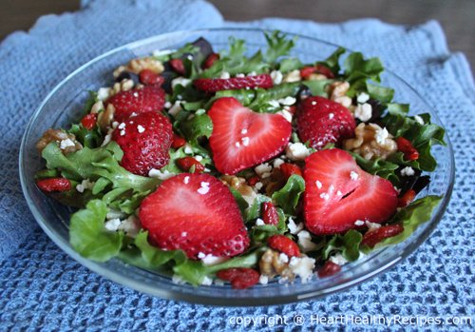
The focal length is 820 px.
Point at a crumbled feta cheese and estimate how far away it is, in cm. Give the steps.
Position in the image: (302, 267)
Endpoints: (292, 258), (312, 275)
Span in the image = sqrt((312 - 292)**2 + (275 - 258)**2) = 26 px
True span ~ 1.2 cm
Depth = focal length * true span / span in the image = 820 * 1.2 / 26 = 37.8 cm
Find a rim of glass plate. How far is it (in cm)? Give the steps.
Position in the image: (209, 298)
Endpoints: (19, 172), (433, 229)
Span in the image = sqrt((433 - 19)**2 + (229 - 172)**2) = 418 px
True span ~ 18.0 cm
Depth = focal length * true span / span in the image = 820 * 18.0 / 418 = 35.3 cm
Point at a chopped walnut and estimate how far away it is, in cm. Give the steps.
Position in the image: (371, 142)
Endpoints: (344, 141), (396, 145)
Span in the image = sqrt((396 - 344)**2 + (145 - 141)**2) = 52 px
True span ~ 2.7 cm
Depth = focal length * true span / span in the image = 820 * 2.7 / 52 = 42.6 cm
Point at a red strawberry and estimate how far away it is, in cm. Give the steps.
Position in the image: (195, 217)
Endpoints: (143, 200), (247, 235)
Span in the image = sqrt((247 - 143)**2 + (235 - 200)**2) = 110 px
True span ~ 5.0 cm
Depth = focal length * true span / span in the image = 820 * 5.0 / 110 = 37.3 cm
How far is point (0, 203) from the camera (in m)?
0.421
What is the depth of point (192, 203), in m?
0.375
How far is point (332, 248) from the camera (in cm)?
37.3
